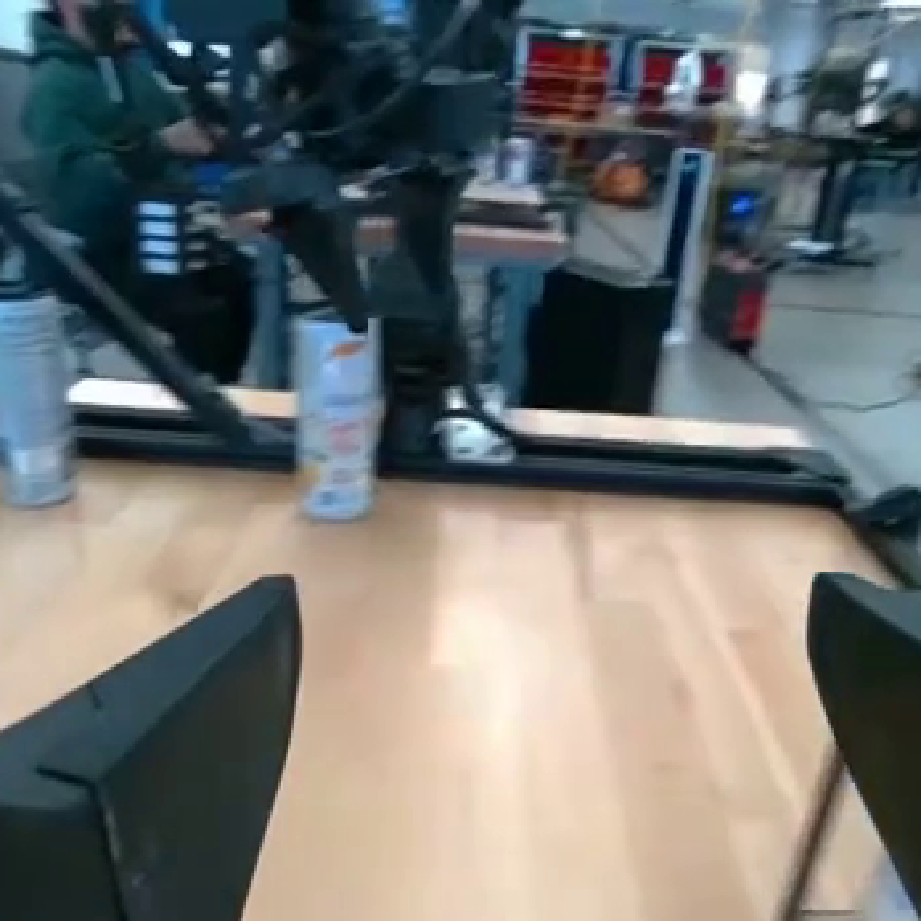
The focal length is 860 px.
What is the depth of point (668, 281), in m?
2.971
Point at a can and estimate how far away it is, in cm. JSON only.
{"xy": [11, 316], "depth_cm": 57.1}
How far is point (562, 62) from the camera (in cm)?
474.9
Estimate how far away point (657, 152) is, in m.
4.864
